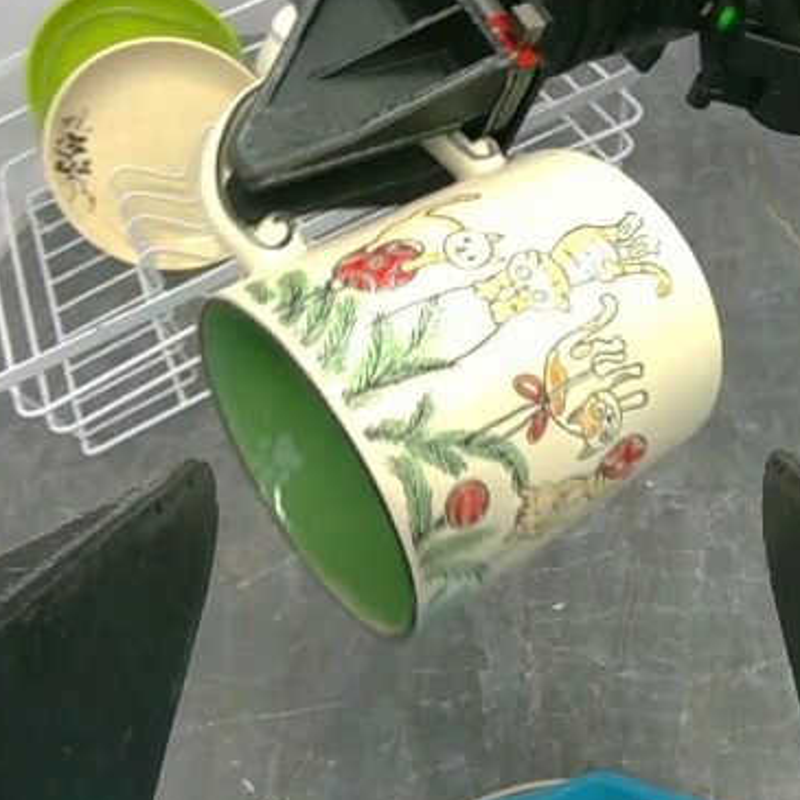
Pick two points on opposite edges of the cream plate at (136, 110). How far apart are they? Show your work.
Actual span: about 14.4 cm
Edge pixels: (124, 259), (158, 38)
Span in the image = sqrt((158 - 124)^2 + (259 - 38)^2) = 224 px
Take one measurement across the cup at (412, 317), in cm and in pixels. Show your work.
Actual span: about 13.4 cm
Edge pixels: (228, 433), (631, 181)
Span in the image = sqrt((631 - 228)^2 + (433 - 181)^2) = 475 px
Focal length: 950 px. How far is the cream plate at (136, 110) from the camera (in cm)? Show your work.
Depth = focal length * actual span / span in the image = 950 * 14.4 / 224 = 61.1 cm
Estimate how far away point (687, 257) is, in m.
0.25
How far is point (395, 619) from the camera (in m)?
0.24
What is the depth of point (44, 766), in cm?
9.1
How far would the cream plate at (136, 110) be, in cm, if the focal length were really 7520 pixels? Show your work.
Depth = focal length * actual span / span in the image = 7520 * 14.4 / 224 = 483.4 cm
